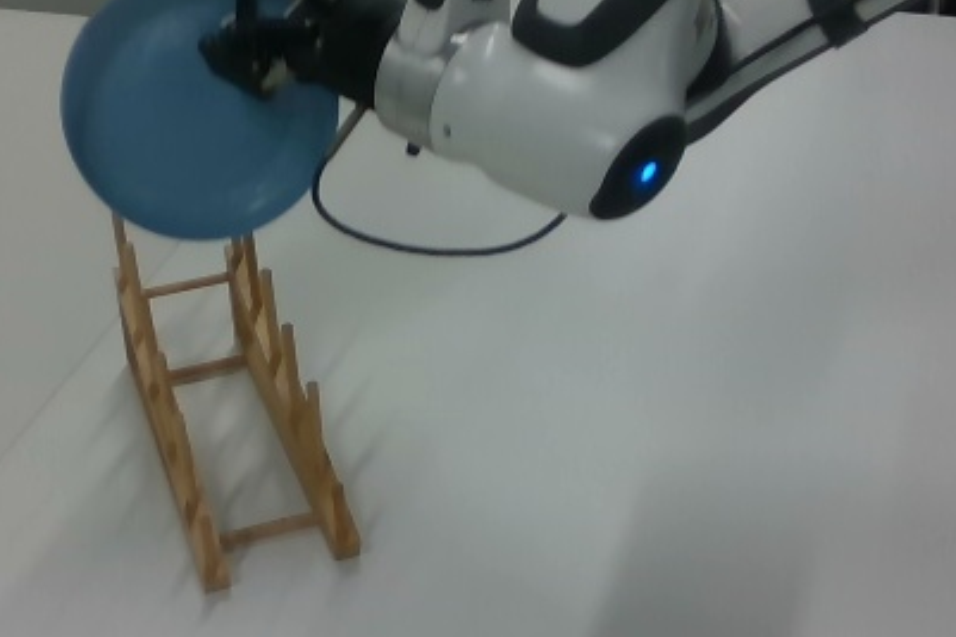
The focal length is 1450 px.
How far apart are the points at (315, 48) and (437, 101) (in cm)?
10.6
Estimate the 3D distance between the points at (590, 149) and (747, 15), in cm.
19.0
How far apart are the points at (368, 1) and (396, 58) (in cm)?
5.6
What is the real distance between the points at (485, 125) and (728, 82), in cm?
17.6
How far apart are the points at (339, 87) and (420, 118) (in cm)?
7.8
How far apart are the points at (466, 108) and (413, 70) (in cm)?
4.3
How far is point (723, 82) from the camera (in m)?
0.908
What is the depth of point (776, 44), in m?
0.904
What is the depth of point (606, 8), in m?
0.813
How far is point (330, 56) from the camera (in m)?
0.921
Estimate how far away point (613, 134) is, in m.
0.803
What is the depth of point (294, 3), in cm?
96.8
